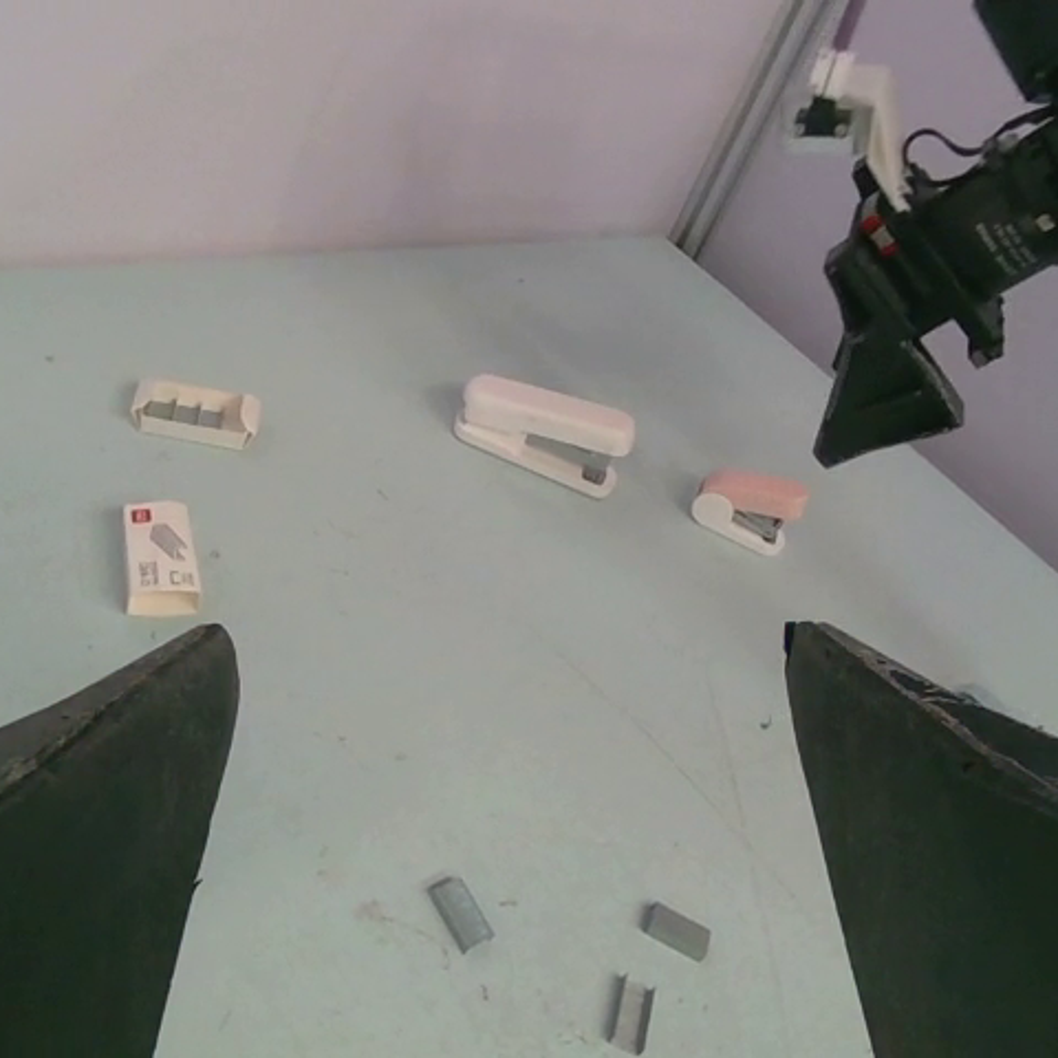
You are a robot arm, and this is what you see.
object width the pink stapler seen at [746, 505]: 5.7 centimetres
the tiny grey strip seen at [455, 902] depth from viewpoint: 36.9 centimetres
